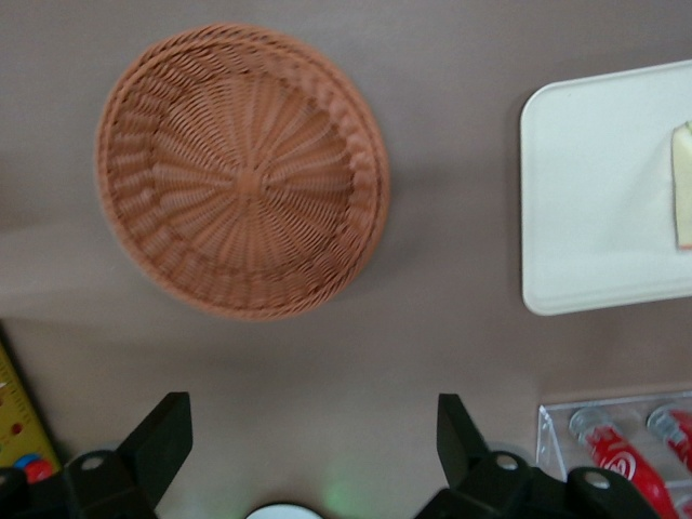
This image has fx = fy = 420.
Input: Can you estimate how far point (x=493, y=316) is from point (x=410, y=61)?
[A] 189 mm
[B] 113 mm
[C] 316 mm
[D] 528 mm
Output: [C]
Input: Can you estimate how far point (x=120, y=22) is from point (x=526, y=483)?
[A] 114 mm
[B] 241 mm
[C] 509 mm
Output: [C]
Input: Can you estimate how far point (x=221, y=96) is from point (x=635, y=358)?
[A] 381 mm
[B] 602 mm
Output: [B]
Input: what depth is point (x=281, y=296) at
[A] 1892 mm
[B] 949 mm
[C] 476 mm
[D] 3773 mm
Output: [C]
